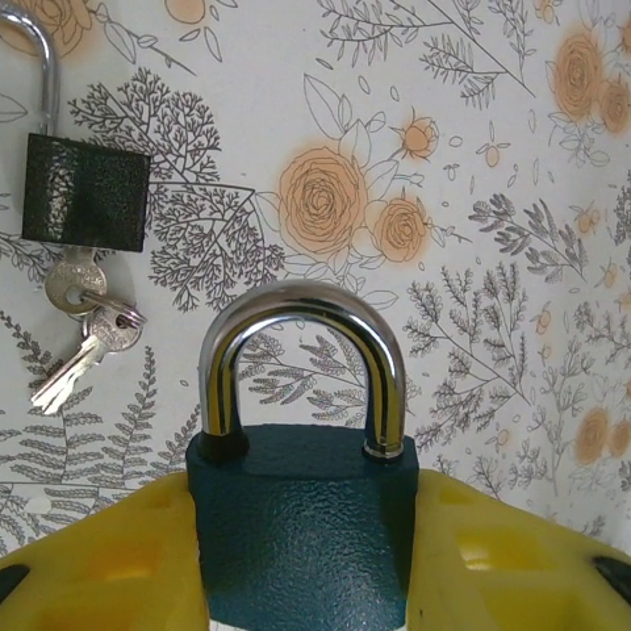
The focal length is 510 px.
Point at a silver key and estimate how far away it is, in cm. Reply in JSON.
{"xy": [104, 335], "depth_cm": 15.7}
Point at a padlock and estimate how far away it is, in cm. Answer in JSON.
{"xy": [305, 506], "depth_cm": 7.6}
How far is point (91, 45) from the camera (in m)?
0.144
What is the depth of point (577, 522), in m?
0.343
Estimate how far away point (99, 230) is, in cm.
14.1
